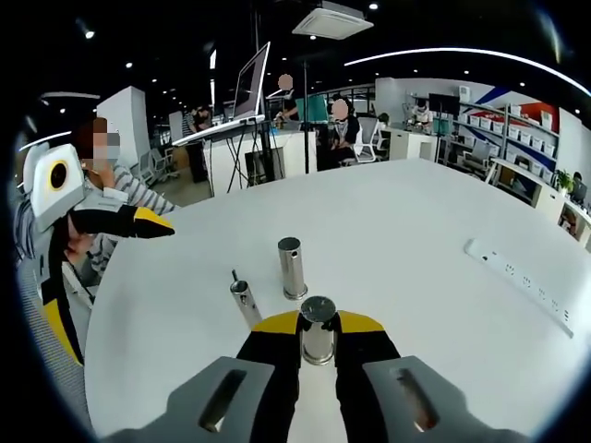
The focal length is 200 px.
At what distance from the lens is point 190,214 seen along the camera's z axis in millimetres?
372

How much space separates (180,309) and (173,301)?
2.0cm

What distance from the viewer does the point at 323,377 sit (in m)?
0.118

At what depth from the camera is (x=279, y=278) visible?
0.217 meters

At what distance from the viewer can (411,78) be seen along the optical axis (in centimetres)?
374.4

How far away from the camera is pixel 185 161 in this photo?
3.480m

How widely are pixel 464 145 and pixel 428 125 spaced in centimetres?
127.9

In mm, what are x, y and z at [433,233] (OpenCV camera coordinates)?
(207, 13, 273)

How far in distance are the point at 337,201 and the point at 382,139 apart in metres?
3.529

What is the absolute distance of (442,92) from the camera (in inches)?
131.47

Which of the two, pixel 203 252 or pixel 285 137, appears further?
pixel 285 137

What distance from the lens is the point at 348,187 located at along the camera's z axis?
1.469 feet

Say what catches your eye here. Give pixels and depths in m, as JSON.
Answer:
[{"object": "gripped pin", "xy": [318, 334], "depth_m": 0.105}]

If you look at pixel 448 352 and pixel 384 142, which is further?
pixel 384 142

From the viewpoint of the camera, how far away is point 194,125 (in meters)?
2.849

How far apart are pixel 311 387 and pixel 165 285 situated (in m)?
0.214

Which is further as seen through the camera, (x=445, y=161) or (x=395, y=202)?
(x=445, y=161)

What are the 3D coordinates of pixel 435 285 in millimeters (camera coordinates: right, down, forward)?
(150, 70, 186)
